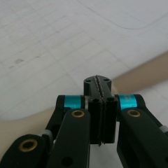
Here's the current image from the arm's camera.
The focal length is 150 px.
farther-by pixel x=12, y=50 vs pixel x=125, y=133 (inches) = 4.0
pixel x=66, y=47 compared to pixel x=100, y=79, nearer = pixel x=100, y=79
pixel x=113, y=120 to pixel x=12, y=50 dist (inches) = 5.6
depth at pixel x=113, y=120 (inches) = 3.0
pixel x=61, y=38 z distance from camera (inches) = 6.7
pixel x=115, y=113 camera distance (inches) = 3.0
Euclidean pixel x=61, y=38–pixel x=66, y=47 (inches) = 0.6
